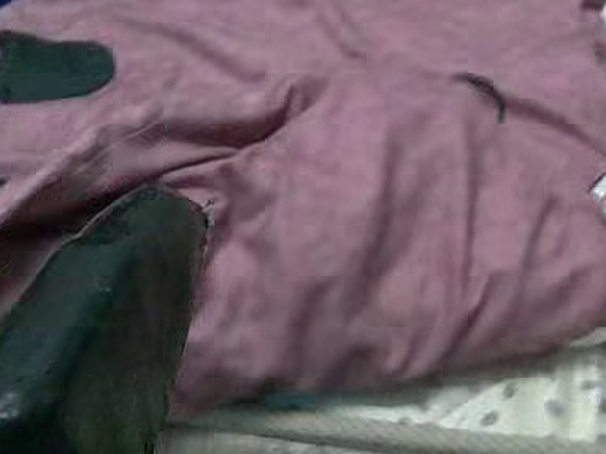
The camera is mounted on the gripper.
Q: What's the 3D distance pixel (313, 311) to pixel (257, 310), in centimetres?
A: Around 2.1 cm.
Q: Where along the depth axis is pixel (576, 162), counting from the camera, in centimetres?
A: Approximately 33.7 cm.
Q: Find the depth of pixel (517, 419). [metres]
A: Maybe 0.263 m.
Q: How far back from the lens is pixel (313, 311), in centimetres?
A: 25.4 cm, roughly.
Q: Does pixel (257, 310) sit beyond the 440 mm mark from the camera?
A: no
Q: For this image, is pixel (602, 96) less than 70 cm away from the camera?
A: yes
